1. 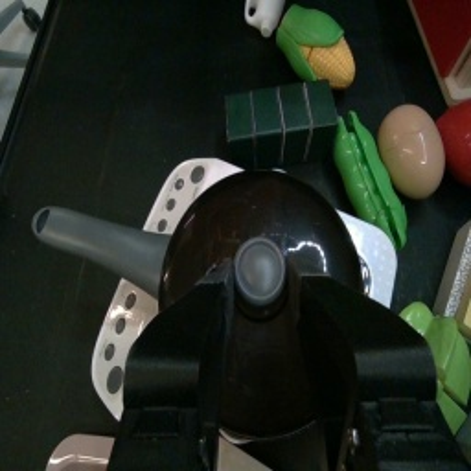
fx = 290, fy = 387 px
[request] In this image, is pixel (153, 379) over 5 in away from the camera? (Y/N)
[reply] N
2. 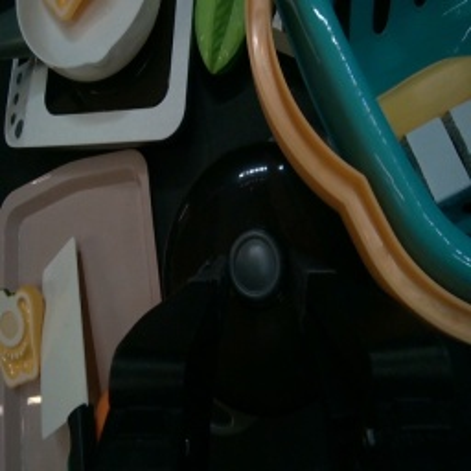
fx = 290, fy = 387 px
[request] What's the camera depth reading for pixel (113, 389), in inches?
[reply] 2.8 in
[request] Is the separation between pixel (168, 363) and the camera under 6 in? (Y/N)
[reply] Y
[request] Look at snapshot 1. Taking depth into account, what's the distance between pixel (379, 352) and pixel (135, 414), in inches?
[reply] 2.4 in
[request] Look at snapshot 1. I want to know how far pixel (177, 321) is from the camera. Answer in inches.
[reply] 3.5 in
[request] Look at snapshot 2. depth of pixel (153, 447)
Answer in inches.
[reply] 2.6 in
